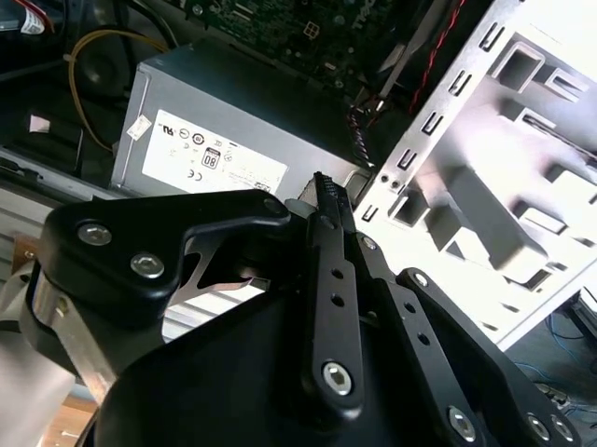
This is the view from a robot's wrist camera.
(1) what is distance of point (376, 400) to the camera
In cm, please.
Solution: 7.2 cm
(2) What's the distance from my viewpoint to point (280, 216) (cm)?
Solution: 11.2 cm
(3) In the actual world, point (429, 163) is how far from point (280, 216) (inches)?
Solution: 11.8 in
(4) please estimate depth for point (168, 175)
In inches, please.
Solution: 8.7 in
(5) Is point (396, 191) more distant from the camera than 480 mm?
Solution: no
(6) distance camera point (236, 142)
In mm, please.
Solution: 209 mm
